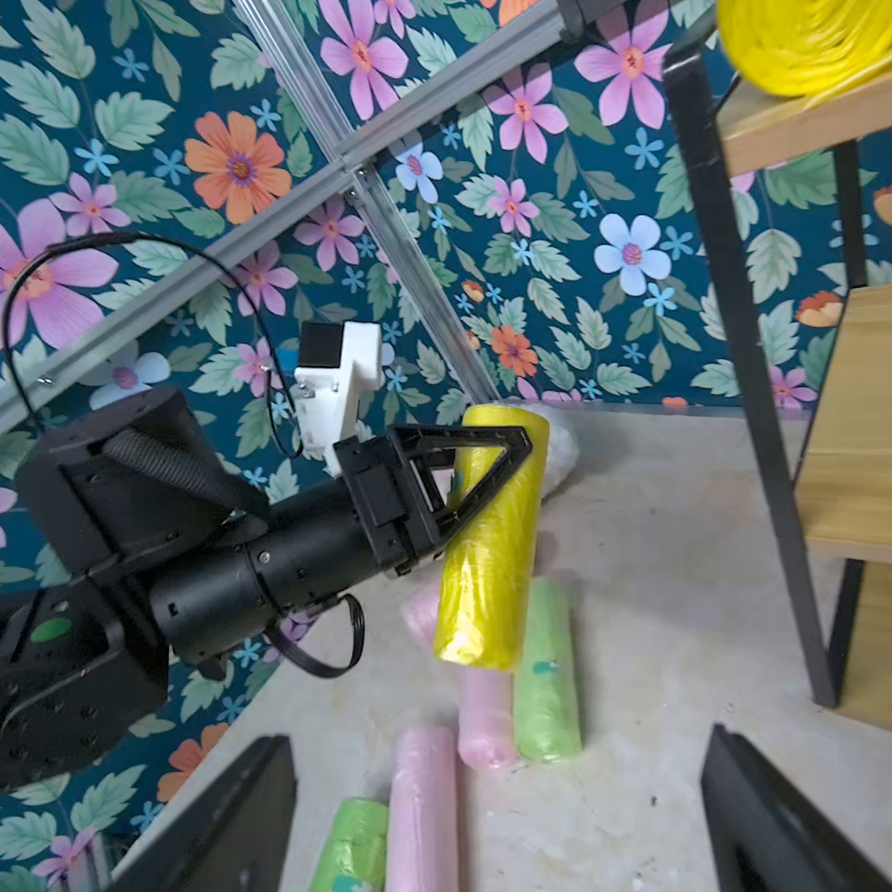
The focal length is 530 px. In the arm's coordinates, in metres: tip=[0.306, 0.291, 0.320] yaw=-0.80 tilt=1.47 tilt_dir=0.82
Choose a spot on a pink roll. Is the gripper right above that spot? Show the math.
Pink roll: pixel (423, 835)
Where the gripper would land: below the picture
Gap right in the picture ≈ -0.189 m
Gap up in the picture ≈ 0.126 m
Picture right, in the arm's axes = (cos(yaw), sin(yaw)) = (cos(-0.80), sin(-0.80)) = (0.697, -0.717)
Picture up, in the arm's axes = (-sin(yaw), cos(yaw)) = (0.717, 0.697)
Move = gap right × picture right + gap up × picture up = -0.189 × (0.697, -0.717) + 0.126 × (0.717, 0.697) = (-0.041, 0.223) m
Goal = tip + move = (0.306, 0.291) + (-0.041, 0.223) = (0.265, 0.514) m
Length of the move = √((-0.041)² + 0.223²) = 0.227 m
Lined up (within 0.02 m)? 0.227 ≥ 0.02, so no
